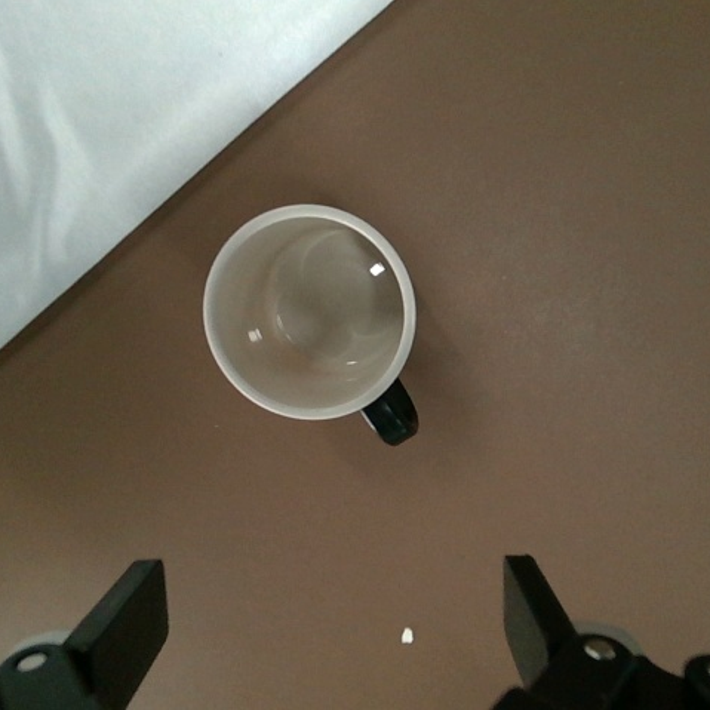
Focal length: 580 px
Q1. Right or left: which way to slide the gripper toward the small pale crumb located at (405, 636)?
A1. Right.

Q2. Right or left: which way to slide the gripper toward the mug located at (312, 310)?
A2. Left.

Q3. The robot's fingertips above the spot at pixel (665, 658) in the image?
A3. Yes.

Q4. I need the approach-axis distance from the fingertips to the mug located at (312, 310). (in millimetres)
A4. About 184 mm.

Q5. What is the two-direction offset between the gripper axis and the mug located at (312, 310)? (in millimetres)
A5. 24 mm to the left, then 66 mm up.

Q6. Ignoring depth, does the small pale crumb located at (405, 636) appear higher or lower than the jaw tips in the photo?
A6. Lower.

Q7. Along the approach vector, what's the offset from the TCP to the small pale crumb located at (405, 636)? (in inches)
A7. About 7 in.

